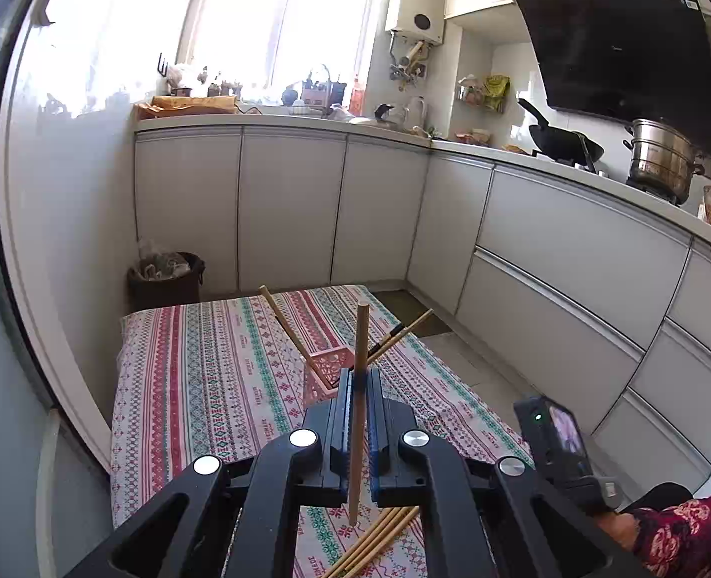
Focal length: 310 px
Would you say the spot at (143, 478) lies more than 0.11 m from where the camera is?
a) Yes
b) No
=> a
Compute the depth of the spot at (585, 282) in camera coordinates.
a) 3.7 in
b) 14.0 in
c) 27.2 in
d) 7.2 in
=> c
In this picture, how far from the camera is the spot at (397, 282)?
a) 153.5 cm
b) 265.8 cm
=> a
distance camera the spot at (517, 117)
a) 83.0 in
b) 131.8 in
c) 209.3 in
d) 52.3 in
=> d
